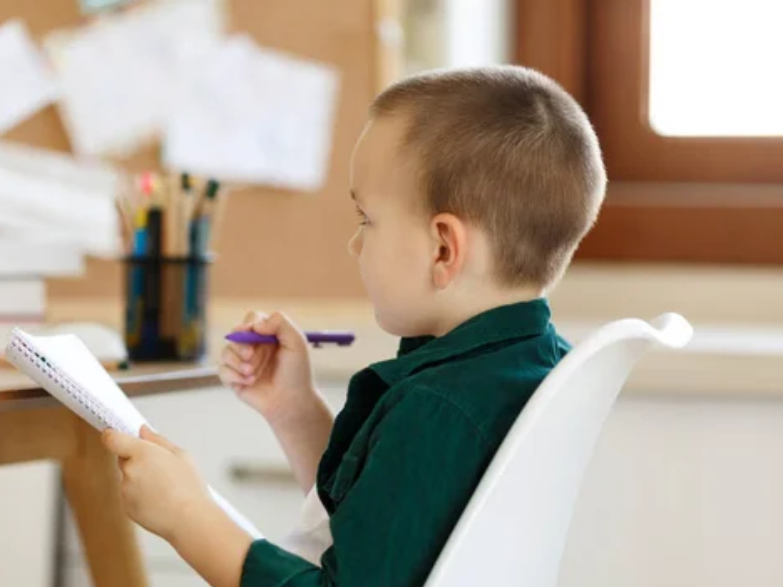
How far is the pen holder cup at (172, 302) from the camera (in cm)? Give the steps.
Edges: (166, 257), (166, 361)
Real size across the line of sight ≈ 8.7 cm
Size in pixels = 361 - 257 = 104 px
Focal length ≈ 2490 px
Depth = focal length · real size / size in pixels = 2490 · 8.7 / 104 = 208.3 cm
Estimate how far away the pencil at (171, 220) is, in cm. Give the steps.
Edges: (172, 172), (171, 256)
Real size across the line of sight ≈ 7.2 cm
Size in pixels = √((172 - 171)² + (256 - 172)²) = 84 px
Depth = focal length · real size / size in pixels = 2490 · 7.2 / 84 = 213.4 cm
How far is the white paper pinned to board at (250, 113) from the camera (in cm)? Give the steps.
Edges: (174, 98), (332, 129)
Real size across the line of sight ≈ 17.0 cm
Size in pixels = √((332 - 174)² + (129 - 98)²) = 161 px
Depth = focal length · real size / size in pixels = 2490 · 17.0 / 161 = 262.9 cm
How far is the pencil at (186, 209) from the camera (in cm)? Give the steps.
Edges: (188, 174), (183, 255)
Real size across the line of sight ≈ 6.9 cm
Size in pixels = √((188 - 183)² + (255 - 174)²) = 81 px
Depth = focal length · real size / size in pixels = 2490 · 6.9 / 81 = 212.1 cm
